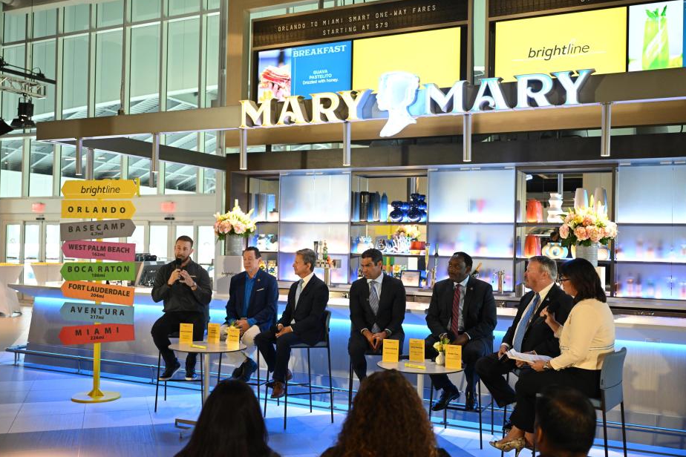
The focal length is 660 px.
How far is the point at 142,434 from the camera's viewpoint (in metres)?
4.92

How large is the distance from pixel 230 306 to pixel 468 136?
261 cm

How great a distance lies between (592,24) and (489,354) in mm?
3941

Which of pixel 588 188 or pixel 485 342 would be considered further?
pixel 588 188

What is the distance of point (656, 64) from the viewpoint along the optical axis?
6548 mm

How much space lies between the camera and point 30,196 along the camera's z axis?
53.0 ft

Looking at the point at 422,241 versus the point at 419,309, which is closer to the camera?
the point at 419,309

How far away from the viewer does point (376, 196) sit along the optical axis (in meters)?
7.96

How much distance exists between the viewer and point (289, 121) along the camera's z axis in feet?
20.0

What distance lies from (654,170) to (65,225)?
5.78 meters

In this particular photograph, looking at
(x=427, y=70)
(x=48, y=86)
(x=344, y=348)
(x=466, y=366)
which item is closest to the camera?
(x=466, y=366)

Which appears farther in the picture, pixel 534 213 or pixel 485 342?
pixel 534 213

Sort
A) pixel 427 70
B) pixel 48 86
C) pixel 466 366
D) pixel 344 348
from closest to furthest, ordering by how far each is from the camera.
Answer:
pixel 466 366, pixel 344 348, pixel 427 70, pixel 48 86

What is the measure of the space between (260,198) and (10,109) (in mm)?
11147

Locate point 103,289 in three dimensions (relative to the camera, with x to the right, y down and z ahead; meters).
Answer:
(-2.13, 0.55, 5.86)

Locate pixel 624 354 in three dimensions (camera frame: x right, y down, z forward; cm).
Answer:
(170, 76, 397)

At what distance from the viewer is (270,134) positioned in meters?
8.52

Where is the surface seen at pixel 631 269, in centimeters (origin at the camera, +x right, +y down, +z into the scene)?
(302, 43, 687)

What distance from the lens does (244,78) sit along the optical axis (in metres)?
8.47

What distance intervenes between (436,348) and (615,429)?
171cm

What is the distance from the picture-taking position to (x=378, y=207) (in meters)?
7.91

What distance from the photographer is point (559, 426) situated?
6.48 feet

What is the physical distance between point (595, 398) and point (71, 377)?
5.35m
